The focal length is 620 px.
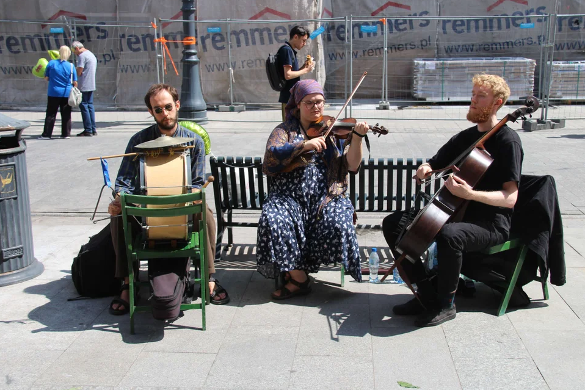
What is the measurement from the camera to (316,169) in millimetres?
4251

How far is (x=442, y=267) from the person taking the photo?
3612 millimetres

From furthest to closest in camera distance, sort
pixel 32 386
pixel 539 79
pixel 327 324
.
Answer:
pixel 539 79, pixel 327 324, pixel 32 386

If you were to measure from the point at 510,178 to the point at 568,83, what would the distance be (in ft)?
34.0

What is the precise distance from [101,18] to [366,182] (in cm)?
890

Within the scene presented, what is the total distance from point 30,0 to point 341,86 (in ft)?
23.1

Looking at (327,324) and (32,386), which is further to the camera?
(327,324)

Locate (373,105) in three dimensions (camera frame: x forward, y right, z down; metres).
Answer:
(12.85, 1.69, -1.87)

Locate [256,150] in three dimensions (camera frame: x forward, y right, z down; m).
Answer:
(8.75, -0.51, -0.63)

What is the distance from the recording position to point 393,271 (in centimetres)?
443

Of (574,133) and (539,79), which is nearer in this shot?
(574,133)

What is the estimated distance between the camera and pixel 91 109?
34.3 ft

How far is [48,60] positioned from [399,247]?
11.9 meters

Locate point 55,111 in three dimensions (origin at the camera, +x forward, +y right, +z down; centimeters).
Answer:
(1023, -391, -137)

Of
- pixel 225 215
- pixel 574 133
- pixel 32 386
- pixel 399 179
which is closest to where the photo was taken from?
pixel 32 386

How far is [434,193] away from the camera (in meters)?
4.62

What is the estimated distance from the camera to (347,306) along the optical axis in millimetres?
4065

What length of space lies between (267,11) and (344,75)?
2141 mm

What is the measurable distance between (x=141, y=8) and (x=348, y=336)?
1130cm

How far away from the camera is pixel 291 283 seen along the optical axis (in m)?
4.22

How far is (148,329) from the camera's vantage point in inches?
149

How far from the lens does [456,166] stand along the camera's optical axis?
3.77 meters
